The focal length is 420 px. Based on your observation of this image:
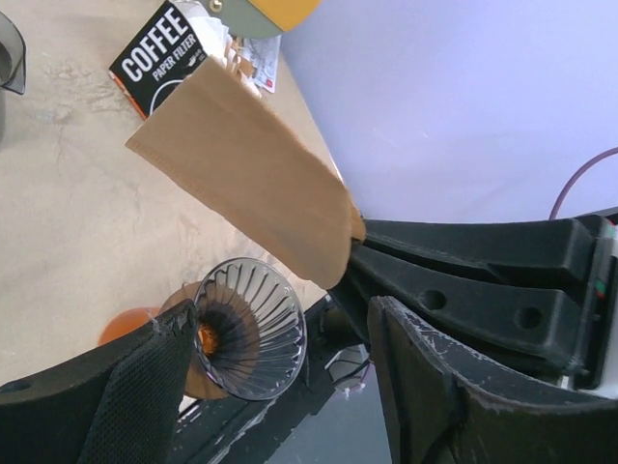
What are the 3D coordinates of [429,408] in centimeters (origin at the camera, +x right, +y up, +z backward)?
(2.7, -3.9, -9.1)

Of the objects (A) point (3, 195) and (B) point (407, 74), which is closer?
(A) point (3, 195)

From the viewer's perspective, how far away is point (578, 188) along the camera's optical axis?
65.2 cm

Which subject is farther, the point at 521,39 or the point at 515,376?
the point at 521,39

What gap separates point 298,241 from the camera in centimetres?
16.5

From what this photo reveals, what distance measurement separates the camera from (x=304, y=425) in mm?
563

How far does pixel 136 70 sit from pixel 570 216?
67.9 cm

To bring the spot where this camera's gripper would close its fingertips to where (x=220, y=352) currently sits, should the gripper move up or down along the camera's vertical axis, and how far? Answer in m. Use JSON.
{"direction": "down", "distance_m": 0.079}

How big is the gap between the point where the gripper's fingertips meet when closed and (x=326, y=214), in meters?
0.037

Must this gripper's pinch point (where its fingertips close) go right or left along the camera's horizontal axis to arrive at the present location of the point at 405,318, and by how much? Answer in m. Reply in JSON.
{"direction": "right", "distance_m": 0.035}

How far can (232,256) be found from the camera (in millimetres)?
576

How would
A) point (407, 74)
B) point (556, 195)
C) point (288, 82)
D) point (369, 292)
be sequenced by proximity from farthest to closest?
point (288, 82) → point (407, 74) → point (556, 195) → point (369, 292)

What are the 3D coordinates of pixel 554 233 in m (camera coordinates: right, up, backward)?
(0.085, -0.001, -0.142)

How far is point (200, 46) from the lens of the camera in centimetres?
46.5

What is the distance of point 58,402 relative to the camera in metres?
0.065

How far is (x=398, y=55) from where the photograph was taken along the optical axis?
744 mm

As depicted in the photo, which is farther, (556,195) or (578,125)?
(556,195)

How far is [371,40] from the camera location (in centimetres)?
76.1

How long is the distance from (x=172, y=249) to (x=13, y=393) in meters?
0.460

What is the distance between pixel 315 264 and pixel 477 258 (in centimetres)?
6.3

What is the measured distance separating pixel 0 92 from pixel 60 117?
0.458 ft

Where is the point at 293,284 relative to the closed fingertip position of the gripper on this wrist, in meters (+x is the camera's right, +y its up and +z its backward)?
(-0.018, -0.055, -0.496)

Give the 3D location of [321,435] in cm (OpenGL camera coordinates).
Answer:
(1.7, -28.5, -57.7)

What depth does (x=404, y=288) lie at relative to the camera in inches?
6.23

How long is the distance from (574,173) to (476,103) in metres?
0.190

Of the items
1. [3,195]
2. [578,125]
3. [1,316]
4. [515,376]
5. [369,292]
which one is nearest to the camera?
[515,376]

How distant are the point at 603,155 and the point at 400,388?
0.668 meters
